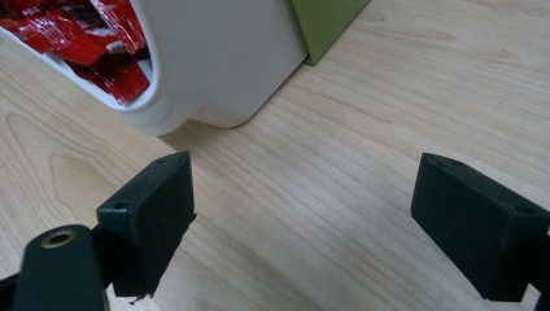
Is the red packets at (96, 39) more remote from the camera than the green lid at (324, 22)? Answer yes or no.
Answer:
No.
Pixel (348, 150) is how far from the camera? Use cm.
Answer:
About 14.9 cm.
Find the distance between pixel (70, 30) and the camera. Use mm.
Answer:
About 101 mm.
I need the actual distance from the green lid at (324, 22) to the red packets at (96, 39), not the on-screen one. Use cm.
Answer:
About 12.5 cm.
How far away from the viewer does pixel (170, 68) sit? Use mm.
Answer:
About 99 mm.
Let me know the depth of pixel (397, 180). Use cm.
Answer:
About 13.7 cm.
